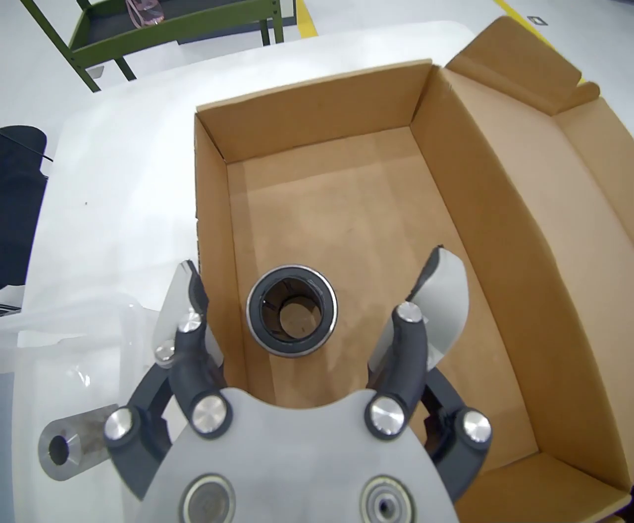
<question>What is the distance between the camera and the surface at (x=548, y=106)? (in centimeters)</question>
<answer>approx. 24cm</answer>
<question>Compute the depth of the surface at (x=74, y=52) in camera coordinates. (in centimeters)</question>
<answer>approx. 61cm</answer>
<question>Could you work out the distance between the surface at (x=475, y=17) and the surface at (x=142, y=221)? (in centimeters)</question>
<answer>approx. 202cm</answer>
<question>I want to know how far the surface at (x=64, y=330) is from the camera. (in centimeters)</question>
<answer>approx. 21cm</answer>
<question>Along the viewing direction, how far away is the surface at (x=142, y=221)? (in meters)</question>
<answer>approx. 0.24m</answer>
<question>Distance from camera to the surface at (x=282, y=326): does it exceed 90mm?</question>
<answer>yes</answer>
